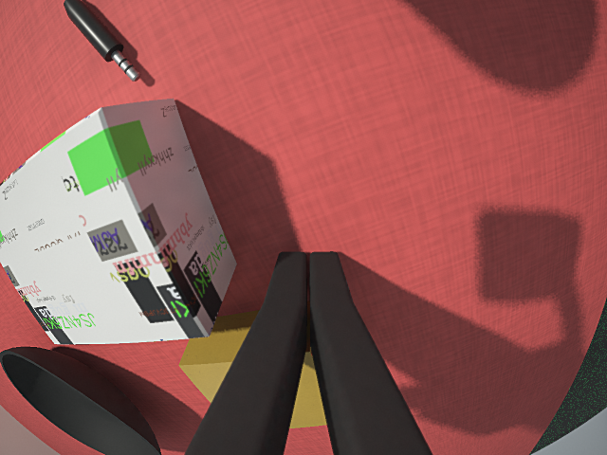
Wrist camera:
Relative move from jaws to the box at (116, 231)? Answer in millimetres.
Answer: 45 mm to the left, 35 mm up and 36 mm back
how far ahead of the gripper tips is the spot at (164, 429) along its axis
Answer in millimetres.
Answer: ~5 mm
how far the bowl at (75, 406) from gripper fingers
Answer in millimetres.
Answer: ~249 mm
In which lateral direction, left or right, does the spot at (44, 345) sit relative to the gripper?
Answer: left
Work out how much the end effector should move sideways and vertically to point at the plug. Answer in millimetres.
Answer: 67 mm to the left and 89 mm up
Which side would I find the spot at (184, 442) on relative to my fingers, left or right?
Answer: left
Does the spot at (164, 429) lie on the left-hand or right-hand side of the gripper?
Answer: left
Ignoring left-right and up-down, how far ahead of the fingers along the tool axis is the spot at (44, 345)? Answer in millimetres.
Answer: ~5 mm
